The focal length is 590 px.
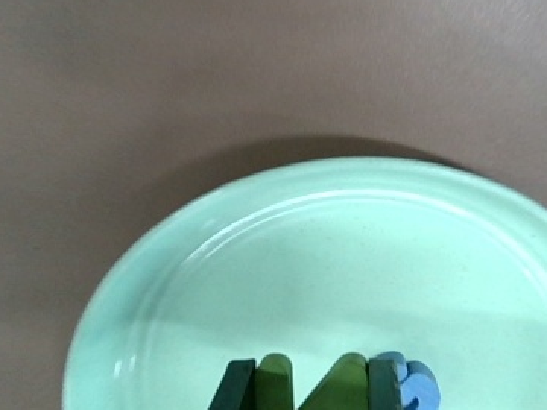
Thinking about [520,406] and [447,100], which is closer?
[447,100]

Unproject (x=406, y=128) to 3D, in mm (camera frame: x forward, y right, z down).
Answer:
(185, 43, -25)

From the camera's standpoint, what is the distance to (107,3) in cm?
18.1

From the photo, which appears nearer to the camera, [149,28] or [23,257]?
[149,28]

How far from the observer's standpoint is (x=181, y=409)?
22.8cm

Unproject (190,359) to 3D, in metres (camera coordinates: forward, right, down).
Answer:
(0.220, -0.029, 0.055)

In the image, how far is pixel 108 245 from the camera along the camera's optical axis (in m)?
0.21

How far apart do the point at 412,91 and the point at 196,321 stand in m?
0.11

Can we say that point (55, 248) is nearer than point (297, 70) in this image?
No

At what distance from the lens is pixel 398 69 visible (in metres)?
0.18

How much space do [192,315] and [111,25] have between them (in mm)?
100

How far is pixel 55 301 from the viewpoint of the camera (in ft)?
0.72

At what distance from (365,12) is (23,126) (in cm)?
11.4

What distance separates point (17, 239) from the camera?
0.699ft

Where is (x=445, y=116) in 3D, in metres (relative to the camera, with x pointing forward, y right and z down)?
(0.182, 0.055, -0.028)

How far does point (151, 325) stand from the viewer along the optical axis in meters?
0.21

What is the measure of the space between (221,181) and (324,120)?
0.04 meters

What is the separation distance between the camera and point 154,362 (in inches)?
8.70

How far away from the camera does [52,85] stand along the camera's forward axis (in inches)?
7.55

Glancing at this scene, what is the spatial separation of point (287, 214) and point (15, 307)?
0.10 m

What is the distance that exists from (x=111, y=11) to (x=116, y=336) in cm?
10.6
